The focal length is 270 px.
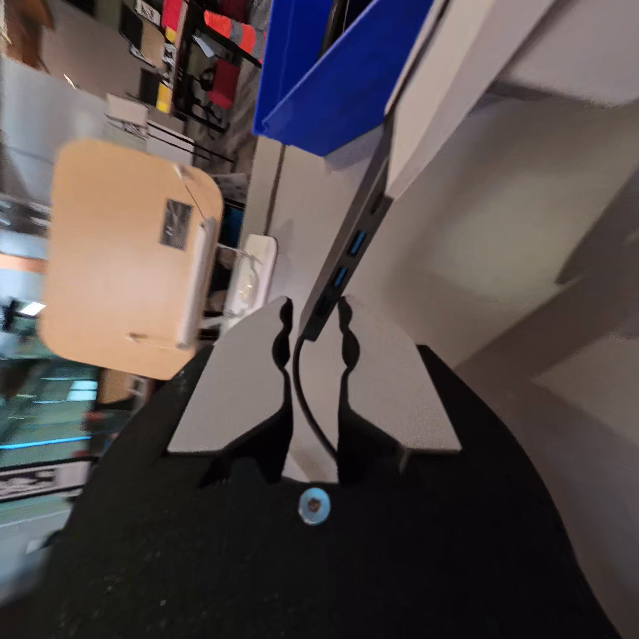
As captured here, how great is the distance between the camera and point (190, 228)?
16.11 inches

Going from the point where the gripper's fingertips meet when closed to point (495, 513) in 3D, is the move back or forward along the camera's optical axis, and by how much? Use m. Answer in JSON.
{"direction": "back", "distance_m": 0.092}

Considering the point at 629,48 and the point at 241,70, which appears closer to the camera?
the point at 629,48

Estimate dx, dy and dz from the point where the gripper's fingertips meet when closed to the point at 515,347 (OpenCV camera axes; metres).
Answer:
(0.131, 0.028, 0.034)

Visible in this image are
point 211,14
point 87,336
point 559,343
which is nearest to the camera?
point 559,343

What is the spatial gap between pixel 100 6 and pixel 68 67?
4.045 feet

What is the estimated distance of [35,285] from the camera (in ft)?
14.671

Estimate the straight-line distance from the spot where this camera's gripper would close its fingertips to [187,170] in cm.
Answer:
37.8

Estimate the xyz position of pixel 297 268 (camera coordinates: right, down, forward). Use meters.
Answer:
(-0.034, -0.080, 0.422)

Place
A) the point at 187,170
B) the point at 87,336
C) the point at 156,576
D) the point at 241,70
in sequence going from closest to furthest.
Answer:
the point at 156,576 < the point at 187,170 < the point at 87,336 < the point at 241,70

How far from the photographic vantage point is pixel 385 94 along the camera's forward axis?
0.820 feet

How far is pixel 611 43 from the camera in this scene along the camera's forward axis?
0.217ft

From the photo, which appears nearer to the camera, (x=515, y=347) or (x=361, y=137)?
(x=515, y=347)

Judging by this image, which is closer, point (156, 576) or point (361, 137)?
point (156, 576)

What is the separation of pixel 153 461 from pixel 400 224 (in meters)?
0.266

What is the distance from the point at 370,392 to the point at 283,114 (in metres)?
0.334

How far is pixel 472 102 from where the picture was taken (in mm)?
72

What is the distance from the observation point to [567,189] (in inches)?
6.41

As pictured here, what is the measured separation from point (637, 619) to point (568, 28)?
238 millimetres

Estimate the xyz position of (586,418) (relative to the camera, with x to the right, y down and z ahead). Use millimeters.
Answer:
(146, 54, 147)

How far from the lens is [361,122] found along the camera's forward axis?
0.981 ft

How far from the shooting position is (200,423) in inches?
2.66

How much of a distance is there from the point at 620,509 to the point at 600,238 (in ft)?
0.461

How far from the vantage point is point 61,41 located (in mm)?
4694

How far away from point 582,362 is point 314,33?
0.478 m

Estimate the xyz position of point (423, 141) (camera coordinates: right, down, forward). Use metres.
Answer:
(0.031, -0.054, 0.081)

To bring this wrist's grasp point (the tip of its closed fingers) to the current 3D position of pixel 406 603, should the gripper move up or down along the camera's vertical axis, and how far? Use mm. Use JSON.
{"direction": "down", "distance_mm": 51}
